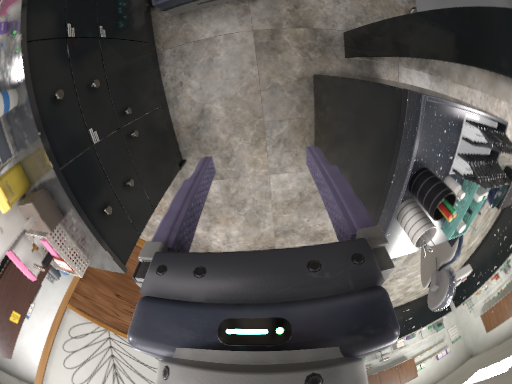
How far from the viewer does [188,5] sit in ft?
1.928

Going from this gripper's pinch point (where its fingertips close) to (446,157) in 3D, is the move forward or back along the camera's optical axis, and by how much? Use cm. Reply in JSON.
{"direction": "forward", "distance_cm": 15.4}

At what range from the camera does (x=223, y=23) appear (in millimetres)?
741

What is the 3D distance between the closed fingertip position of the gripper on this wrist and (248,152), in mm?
1049

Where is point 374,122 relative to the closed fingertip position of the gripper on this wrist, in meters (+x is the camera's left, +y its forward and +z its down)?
(-0.303, 0.249, -0.151)

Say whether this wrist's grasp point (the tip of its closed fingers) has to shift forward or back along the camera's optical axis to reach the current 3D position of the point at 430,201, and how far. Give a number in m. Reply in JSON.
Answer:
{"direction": "forward", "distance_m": 0.128}

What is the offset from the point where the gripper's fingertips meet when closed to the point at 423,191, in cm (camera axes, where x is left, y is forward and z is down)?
(-36.8, 15.1, 2.7)

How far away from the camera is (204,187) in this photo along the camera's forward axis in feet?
0.447

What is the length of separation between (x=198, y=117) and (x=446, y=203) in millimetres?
1180

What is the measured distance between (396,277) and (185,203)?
3413mm

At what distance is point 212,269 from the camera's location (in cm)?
5.9

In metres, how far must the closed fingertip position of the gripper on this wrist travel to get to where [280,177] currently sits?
1.141

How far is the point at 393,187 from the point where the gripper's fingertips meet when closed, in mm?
367

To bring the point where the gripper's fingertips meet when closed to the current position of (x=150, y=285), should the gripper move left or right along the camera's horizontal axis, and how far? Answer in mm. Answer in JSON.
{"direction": "left", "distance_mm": 39}

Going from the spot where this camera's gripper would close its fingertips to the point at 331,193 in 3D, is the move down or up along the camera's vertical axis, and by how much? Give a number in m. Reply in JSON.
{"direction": "down", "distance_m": 0.029}

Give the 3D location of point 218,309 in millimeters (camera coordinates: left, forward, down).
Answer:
(10, 47, 33)

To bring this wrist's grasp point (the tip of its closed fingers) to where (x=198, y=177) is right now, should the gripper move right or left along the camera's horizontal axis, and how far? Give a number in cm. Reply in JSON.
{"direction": "left", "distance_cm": 4.4}

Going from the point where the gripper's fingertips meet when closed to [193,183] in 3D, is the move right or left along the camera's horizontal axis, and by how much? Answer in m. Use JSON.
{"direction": "left", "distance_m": 0.046}

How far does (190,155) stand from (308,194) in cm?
86.5

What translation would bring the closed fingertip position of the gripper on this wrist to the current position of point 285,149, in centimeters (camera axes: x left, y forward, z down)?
(-18.0, 101.0, -23.6)
